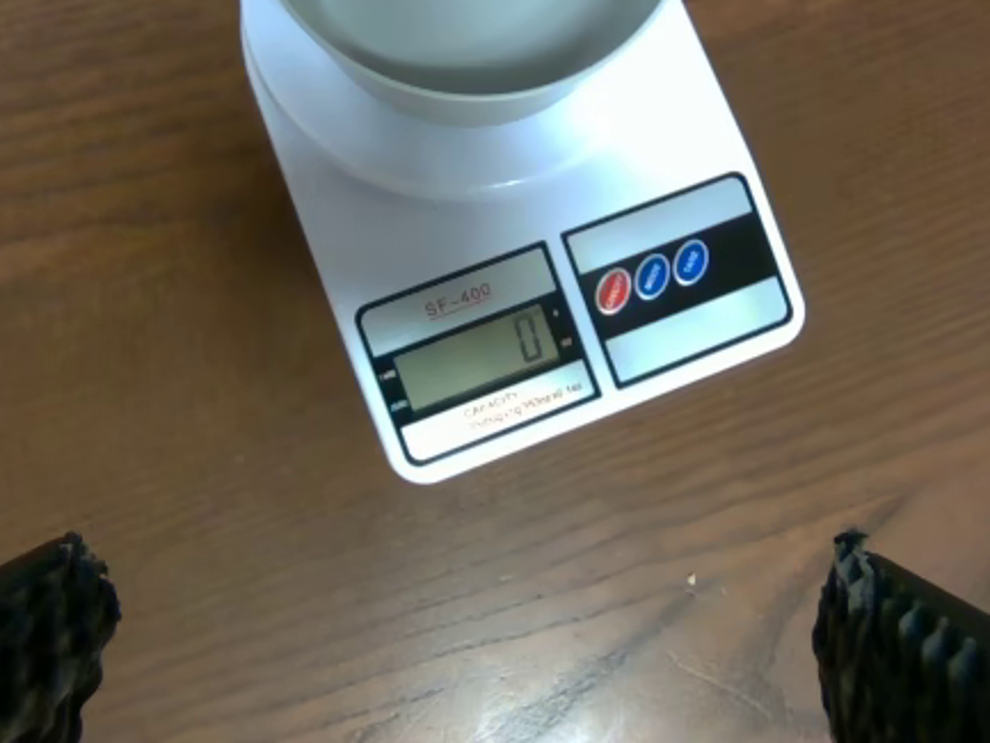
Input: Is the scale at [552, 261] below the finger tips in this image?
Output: No.
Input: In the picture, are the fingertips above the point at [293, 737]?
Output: Yes.
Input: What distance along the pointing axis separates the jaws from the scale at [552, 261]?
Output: It's 6.4 inches.
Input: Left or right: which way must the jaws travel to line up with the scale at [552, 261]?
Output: The answer is right.
